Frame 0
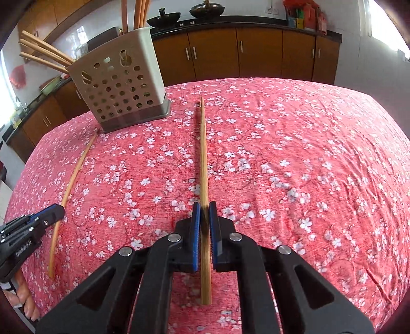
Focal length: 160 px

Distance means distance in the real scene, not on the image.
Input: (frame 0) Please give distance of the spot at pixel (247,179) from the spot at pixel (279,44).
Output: 57.5 inches.
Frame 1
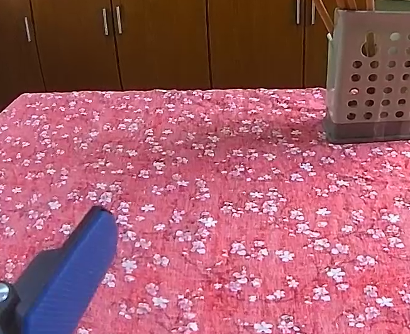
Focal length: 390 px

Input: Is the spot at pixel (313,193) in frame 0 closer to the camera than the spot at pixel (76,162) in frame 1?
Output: Yep.
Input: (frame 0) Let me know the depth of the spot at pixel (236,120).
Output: 8.2 inches.
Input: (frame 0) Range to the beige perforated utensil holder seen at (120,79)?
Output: 6.9 inches.
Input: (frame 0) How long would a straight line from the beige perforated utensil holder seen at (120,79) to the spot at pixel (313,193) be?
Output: 10.7 inches.
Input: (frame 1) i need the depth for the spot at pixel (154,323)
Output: 9.4 inches.
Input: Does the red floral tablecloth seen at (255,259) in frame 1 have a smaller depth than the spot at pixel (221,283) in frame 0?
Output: Nope.
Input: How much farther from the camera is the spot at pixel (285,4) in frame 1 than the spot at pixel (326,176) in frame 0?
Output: 48.4 inches.
